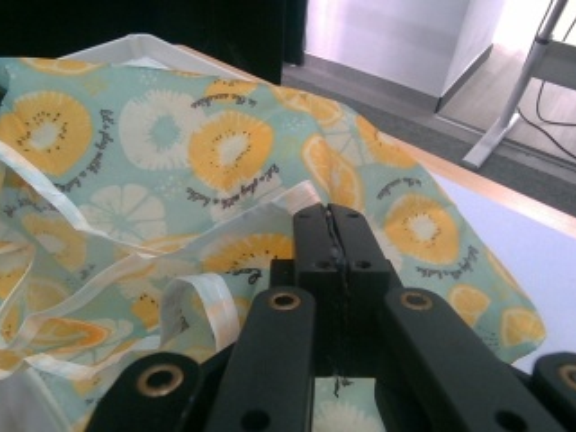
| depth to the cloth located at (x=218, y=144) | 0.18 m. |
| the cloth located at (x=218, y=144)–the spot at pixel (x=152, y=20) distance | 1.47 m. |
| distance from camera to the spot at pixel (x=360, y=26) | 1.80 m. |
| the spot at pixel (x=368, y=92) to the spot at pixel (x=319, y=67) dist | 0.33 m. |
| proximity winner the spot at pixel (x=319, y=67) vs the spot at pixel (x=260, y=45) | The spot at pixel (x=260, y=45). |
